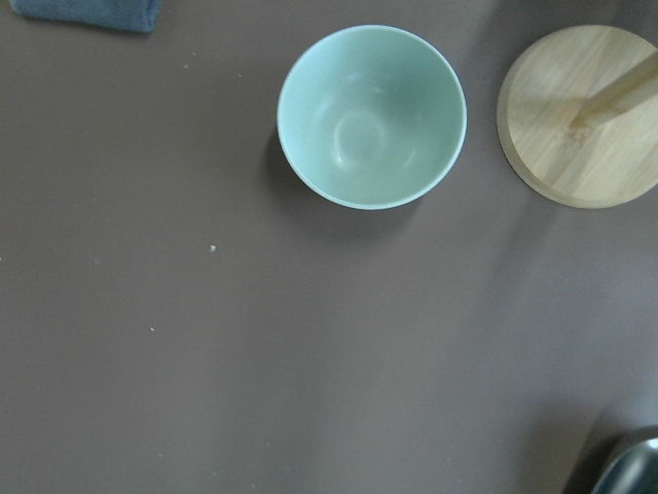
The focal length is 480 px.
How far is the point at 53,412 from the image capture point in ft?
1.271

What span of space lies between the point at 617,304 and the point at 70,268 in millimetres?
447

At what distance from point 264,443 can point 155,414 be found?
0.300 feet

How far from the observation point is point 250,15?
0.403 metres

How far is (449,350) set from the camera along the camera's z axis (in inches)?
15.04

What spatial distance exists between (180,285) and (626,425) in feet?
1.227

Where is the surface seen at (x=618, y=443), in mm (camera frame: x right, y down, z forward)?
(227, 156, 373)

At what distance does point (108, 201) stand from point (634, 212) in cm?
43.3

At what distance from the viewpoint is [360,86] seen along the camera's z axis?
0.382 metres

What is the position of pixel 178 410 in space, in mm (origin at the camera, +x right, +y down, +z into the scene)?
(-123, 133, 385)

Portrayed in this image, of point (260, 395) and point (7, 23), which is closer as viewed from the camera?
point (260, 395)

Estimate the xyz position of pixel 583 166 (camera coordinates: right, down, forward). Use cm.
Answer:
(20.2, -6.3, 37.9)

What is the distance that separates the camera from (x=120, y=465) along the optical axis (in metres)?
0.383

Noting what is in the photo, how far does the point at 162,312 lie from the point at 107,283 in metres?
0.053

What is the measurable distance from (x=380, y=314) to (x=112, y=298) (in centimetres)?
22.1

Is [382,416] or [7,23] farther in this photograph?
[7,23]

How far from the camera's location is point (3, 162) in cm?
40.2

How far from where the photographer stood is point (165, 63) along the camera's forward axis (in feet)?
1.323

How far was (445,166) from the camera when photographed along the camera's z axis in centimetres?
33.6

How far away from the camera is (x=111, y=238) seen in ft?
1.297
